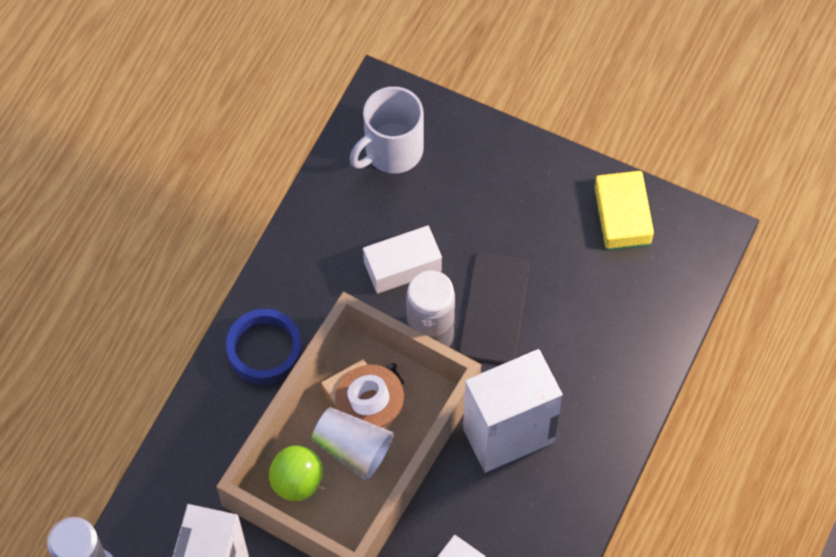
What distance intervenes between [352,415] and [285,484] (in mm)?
129

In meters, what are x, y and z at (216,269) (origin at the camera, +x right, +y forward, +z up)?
(-0.353, 3.643, 0.016)

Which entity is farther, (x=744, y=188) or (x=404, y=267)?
(x=744, y=188)

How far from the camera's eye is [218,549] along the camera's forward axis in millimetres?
2354

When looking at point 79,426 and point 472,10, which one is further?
point 472,10

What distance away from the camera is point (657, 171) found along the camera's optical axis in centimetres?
372.1

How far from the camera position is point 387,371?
2630 millimetres

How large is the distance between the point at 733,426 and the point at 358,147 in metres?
1.090

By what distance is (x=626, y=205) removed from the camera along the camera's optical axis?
8.955ft

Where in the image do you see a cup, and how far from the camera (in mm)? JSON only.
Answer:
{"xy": [353, 441], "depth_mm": 2547}

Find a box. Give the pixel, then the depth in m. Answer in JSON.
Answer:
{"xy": [401, 258], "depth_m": 2.691}

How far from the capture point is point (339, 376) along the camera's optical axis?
103.74 inches

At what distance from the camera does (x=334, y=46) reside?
383.2 cm

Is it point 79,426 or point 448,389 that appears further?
point 79,426

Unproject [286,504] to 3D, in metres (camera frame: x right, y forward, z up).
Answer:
(-0.163, 2.595, -0.282)

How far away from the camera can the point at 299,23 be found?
12.642 ft

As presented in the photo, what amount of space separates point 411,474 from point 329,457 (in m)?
0.135

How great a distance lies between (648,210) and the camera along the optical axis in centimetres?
272.8

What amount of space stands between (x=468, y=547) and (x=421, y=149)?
561 mm
